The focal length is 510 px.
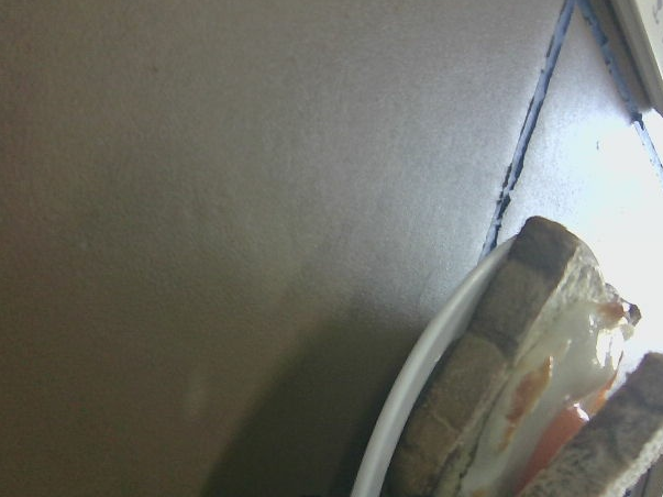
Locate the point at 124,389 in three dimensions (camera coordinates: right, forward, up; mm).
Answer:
(-48, 118, -33)

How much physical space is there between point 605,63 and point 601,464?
22.2 centimetres

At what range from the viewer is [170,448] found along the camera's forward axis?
0.425 ft

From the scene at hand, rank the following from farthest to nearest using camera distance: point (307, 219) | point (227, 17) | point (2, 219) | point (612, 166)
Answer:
point (612, 166) → point (307, 219) → point (227, 17) → point (2, 219)

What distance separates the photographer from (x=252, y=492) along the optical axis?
0.151m

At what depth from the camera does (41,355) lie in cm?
10.4

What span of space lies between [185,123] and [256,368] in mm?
69

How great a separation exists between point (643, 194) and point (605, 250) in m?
0.069

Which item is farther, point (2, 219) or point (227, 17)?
point (227, 17)

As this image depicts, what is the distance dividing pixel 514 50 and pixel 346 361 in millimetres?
142

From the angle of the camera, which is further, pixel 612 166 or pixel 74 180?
pixel 612 166

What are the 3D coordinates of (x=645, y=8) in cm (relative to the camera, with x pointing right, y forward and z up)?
(18.1, 29.2, 13.8)

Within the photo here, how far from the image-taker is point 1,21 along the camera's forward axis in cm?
9.0

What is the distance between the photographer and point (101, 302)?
111 millimetres

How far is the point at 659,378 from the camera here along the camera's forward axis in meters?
0.137

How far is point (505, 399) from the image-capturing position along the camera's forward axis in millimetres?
143

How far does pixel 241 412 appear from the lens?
14.3cm

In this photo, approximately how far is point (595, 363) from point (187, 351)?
11.9cm

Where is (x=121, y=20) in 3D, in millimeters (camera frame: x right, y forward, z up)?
(-43, 104, 46)

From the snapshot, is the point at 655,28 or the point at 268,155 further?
the point at 655,28

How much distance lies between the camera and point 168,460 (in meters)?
0.130

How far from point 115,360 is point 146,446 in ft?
0.083

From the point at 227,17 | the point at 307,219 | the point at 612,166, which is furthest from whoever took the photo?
the point at 612,166
